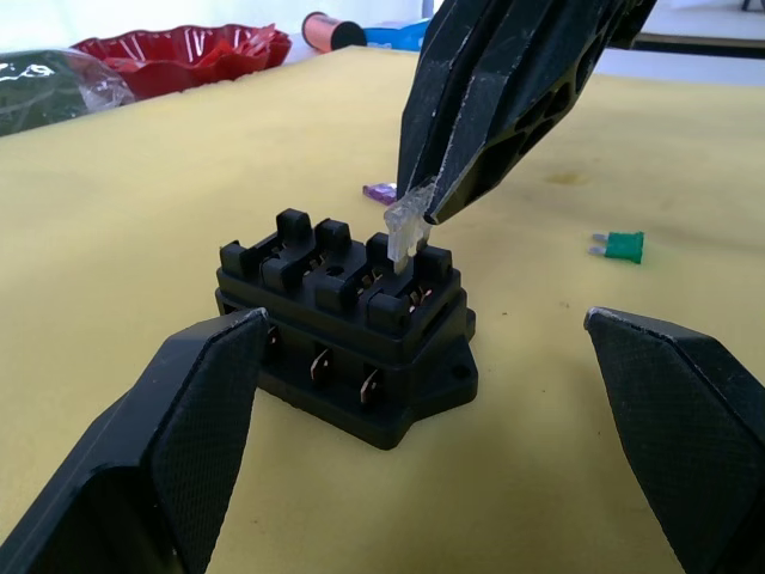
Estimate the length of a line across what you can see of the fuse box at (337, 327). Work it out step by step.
Actual size: about 7.5 cm
Edge pixels: (216, 295), (475, 365)
Size in pixels = sqrt((475 - 216)^2 + (365 - 295)^2) = 268 px
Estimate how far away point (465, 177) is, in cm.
9.6
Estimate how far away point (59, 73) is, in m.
0.38
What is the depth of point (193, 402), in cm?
6.6
